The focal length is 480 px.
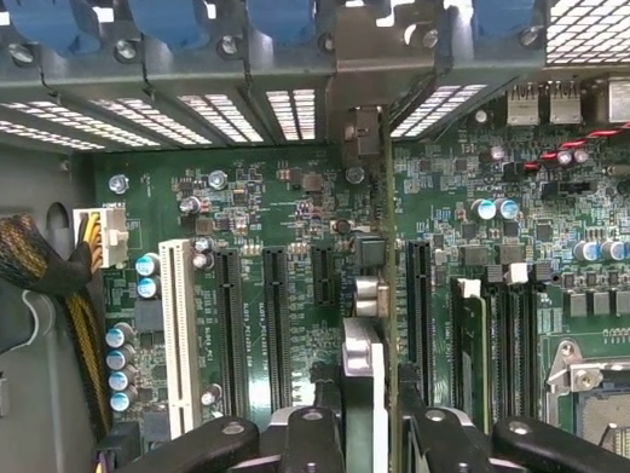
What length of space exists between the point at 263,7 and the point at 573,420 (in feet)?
0.710

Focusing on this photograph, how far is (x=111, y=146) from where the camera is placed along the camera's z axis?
0.190 meters

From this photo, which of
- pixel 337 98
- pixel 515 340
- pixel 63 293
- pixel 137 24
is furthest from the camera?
pixel 515 340

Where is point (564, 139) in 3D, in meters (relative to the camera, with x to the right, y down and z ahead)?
(0.110, -0.043, 0.203)

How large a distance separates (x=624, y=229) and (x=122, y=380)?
0.747 ft

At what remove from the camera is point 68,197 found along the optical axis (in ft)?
0.645

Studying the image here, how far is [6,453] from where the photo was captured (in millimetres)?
157

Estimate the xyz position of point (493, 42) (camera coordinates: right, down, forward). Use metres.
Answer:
(0.037, -0.040, 0.095)

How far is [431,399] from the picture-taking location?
0.678 ft

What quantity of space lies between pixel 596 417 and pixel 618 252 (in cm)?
7.6

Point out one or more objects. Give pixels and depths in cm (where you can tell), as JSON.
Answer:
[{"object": "gpu", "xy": [371, 293]}, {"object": "motherboard", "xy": [292, 208], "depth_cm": 20.6}]

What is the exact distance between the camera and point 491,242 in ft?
0.675

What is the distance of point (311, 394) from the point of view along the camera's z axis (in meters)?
0.209

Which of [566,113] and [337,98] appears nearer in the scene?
[337,98]

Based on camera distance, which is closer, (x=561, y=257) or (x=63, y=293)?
(x=63, y=293)

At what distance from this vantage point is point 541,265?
189 millimetres

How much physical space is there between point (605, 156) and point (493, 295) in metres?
0.081

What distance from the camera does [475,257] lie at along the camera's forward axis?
0.662 feet
